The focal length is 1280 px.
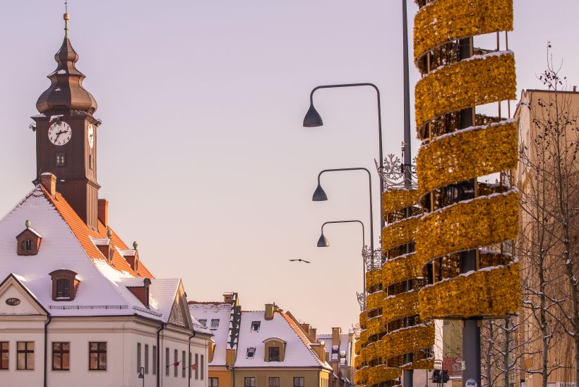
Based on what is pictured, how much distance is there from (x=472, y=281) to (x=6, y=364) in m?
60.6

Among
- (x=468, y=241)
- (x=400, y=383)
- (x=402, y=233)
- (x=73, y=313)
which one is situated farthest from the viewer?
(x=73, y=313)

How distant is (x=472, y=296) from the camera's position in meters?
14.7

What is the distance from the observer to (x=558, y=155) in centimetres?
2995

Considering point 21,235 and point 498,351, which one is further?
point 21,235

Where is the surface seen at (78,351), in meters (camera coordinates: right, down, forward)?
(-11.83, 8.84, 71.49)

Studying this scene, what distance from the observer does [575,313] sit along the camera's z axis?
29.8 metres

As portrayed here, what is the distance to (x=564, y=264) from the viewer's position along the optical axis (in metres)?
32.7

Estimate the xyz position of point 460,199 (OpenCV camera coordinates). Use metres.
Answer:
(2.00, 0.07, 15.05)

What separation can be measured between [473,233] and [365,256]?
27903 millimetres

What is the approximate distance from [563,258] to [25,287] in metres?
43.4

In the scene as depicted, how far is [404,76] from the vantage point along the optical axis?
86.6 ft

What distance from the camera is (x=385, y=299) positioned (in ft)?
87.2

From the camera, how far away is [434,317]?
598 inches

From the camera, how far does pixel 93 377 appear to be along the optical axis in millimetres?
71093

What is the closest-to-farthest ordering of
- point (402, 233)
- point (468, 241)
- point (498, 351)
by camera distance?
point (468, 241), point (402, 233), point (498, 351)

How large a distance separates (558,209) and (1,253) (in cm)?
5190

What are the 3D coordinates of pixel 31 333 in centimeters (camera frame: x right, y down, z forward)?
(-1458, 791, 7188)

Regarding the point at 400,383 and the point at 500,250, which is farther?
the point at 400,383

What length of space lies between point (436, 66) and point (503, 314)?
3.03 meters

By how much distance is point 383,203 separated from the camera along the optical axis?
2783cm

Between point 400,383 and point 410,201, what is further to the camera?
point 400,383

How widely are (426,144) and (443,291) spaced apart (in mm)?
1790
